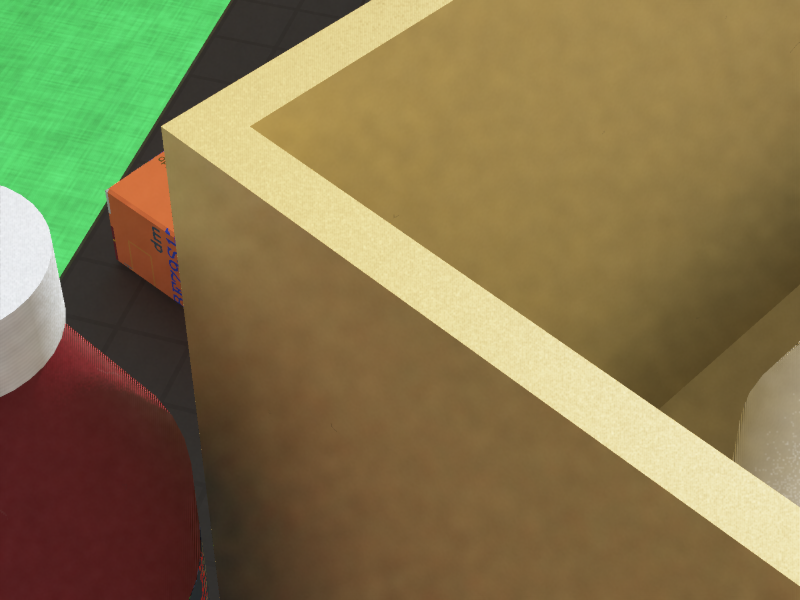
For this image, is the camera closer to the point at [577, 165] or not, when compared with the point at [779, 214]?
=> yes
Quick check: how far is the point at [413, 243] from the point at [779, 214], in cm?
=> 20.8 centimetres
Estimate how far from the lens the point at [59, 2] is. In cm, please.
=> 194.3 centimetres
how far away is the point at [247, 577] from the camera in this shot
In cm, please.
=> 28.8 centimetres
Say the depth of the point at [400, 549]. In cm, please.
=> 23.7 centimetres
camera to the point at [322, 279] distance pls
In cm, please.
=> 21.1 centimetres
Determine whether the point at [413, 243] is positioned at a distance of less than 30 centimetres from the camera.
=> yes
Give me the direct distance from the point at [577, 165] to the point at [247, 577]. In cm, please.
=> 9.6 centimetres
